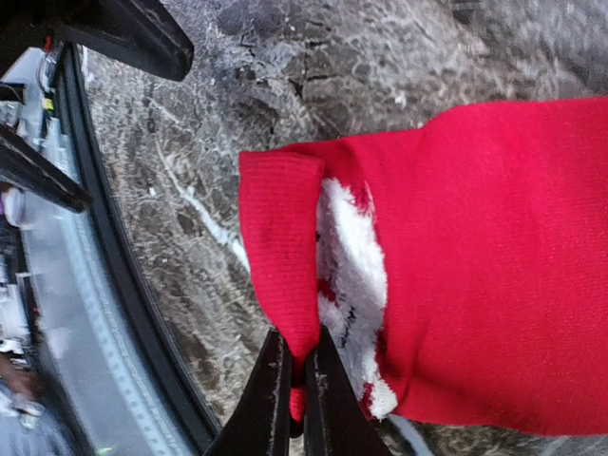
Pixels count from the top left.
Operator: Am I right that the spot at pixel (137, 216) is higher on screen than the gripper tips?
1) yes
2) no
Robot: 1
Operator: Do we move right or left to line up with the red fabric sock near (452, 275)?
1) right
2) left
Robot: 1
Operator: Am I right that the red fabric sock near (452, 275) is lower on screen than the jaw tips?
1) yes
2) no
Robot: 2
